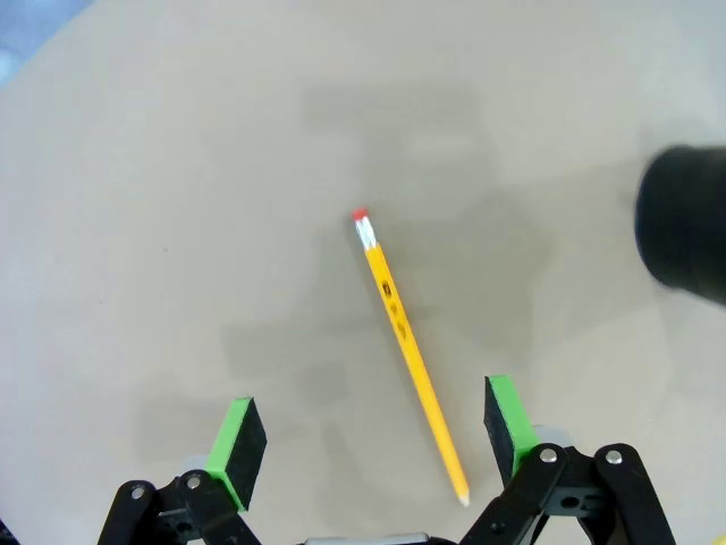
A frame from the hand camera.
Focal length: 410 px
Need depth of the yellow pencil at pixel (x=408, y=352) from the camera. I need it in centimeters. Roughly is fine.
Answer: roughly 20 cm
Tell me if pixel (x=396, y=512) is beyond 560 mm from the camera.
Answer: no
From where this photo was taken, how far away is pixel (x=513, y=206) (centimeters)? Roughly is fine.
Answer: roughly 19 cm
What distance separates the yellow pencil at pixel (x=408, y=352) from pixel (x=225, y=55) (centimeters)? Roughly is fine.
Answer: roughly 17 cm
